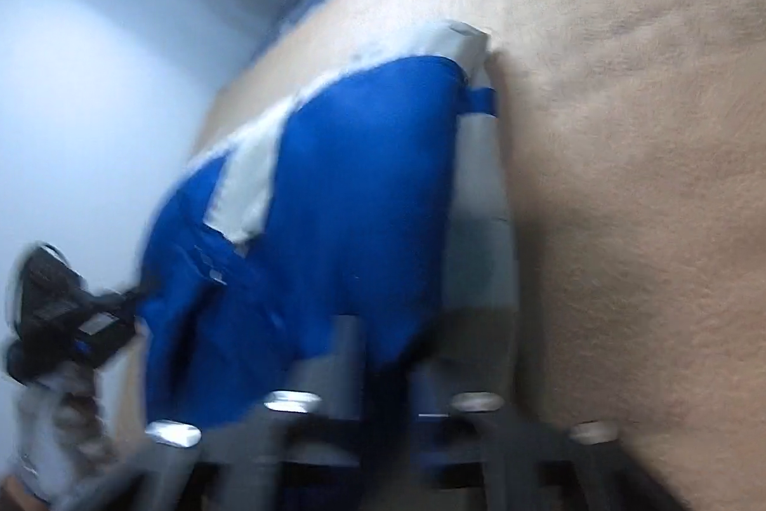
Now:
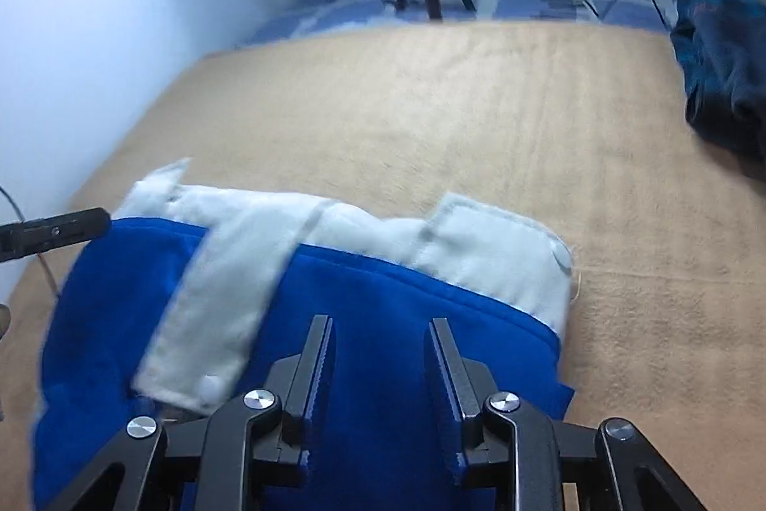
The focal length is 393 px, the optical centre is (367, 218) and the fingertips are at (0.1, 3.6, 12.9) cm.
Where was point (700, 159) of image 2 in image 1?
out of view
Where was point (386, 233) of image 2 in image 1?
[334, 74]
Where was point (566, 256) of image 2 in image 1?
[462, 26]
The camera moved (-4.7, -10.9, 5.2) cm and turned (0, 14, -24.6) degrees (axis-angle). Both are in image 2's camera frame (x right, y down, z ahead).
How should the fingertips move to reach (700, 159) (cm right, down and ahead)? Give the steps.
Match in image 1: out of view, so can't triangulate
Depth ≈ 20.5 cm
Right of the camera ≈ 24.1 cm
Down from the camera ≈ -4.3 cm
From the fingertips = (right, down, depth) − fingertips = (24.1, -4.3, 20.5) − (0.1, 3.6, 12.9) = (24.0, -7.9, 7.6) cm
Between the fingers? no
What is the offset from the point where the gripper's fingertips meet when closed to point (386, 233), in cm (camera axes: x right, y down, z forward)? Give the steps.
Match in image 1: (334, 74)
Lens distortion: small
Without the rotation = (334, 74) rotated by (0, -14, 24.6) degrees = (303, 48)
Disparity in y = 48 − 233 = -185 px
Pixels from centre = 48 − 218 = -170 px
Depth = (focal length × move down − pixels from centre × move ahead) ÷ disparity = (393 × (-10.9) − (-170) × 5.2) ÷ (-185) = (-4283.7 − (-884)) ÷ (-185) = -3399.7 ÷ (-185) = 18.4 cm
Right of the camera = (x − centre x) × depth ÷ focal length = (386 − 367) × 18.4 ÷ 393 = 0.9 cm
Down from the camera = (y − centre y) × depth ÷ focal length = (233 − 218) × 18.4 ÷ 393 = 0.7 cm
From the fingertips = (right, down, depth) − fingertips = (0.9, 0.7, 18.4) − (0.1, 3.6, 12.9) = (0.8, -2.9, 5.5) cm
Between the fingers? no
